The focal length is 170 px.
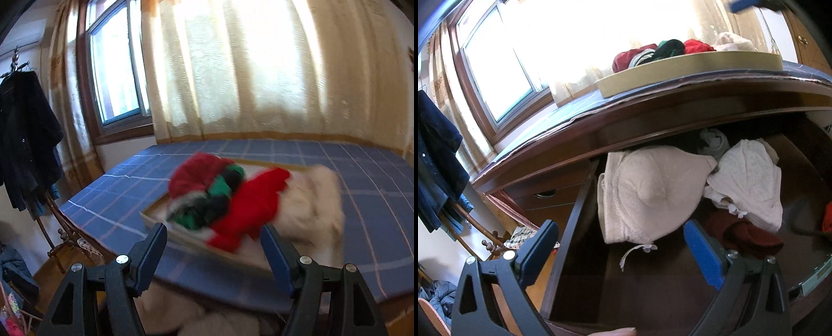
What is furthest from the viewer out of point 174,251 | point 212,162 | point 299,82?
point 299,82

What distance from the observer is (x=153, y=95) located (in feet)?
2.339

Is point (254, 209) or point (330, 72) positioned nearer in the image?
point (254, 209)

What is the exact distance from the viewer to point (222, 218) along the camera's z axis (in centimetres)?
21.3

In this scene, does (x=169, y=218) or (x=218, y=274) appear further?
(x=169, y=218)

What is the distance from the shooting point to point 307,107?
48.8 cm

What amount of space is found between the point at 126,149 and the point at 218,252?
1.035 meters

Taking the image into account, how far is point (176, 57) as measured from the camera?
58.1cm

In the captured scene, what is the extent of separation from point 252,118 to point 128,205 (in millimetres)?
508

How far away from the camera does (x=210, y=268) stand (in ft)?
0.610

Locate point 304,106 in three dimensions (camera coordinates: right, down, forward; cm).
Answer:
(33.1, -22.0, 49.1)

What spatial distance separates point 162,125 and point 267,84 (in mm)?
508

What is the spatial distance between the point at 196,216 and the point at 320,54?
60.0cm

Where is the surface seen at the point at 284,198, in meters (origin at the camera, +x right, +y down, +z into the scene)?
(0.112, 0.043, 0.228)

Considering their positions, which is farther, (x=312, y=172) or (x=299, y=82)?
(x=299, y=82)

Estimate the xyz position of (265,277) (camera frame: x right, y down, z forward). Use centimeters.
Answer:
(6.6, 12.5, 15.6)

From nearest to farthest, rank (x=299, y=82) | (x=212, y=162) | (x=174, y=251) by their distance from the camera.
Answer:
(x=174, y=251) → (x=212, y=162) → (x=299, y=82)

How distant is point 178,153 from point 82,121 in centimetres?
106.8

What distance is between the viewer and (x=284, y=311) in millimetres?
114

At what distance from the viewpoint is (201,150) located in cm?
61.8

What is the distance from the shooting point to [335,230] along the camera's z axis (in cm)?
14.9

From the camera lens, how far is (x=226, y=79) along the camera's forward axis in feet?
1.845

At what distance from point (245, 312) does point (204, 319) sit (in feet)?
0.386
